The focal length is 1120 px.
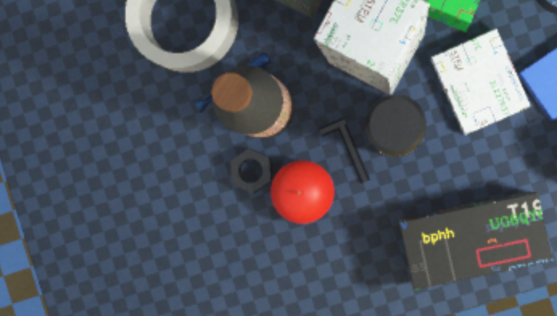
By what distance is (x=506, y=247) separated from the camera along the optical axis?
102.0cm

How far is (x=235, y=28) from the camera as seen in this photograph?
111.7cm

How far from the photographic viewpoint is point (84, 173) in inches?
44.93

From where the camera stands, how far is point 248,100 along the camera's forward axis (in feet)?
2.950

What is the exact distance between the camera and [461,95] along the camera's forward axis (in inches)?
42.27

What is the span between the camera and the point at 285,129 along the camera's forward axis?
3.659 ft

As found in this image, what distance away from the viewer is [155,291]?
1132 millimetres

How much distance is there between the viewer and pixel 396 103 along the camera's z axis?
0.974 metres
